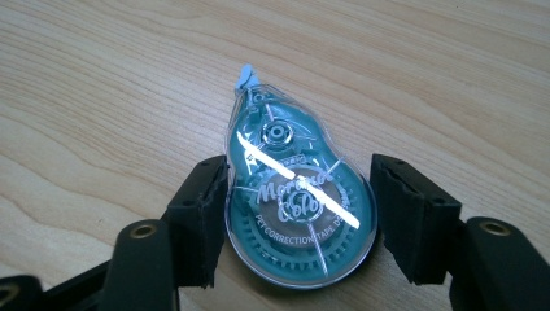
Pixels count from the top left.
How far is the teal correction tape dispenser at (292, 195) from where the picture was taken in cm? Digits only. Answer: 8.2
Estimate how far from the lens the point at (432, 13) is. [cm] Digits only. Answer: 16.2
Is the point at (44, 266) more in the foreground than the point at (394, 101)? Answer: Yes.
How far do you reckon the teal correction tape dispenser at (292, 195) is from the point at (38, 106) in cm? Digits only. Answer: 13.2
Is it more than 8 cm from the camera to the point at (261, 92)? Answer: Yes.
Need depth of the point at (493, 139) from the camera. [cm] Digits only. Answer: 12.3
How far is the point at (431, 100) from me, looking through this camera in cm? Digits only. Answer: 13.3
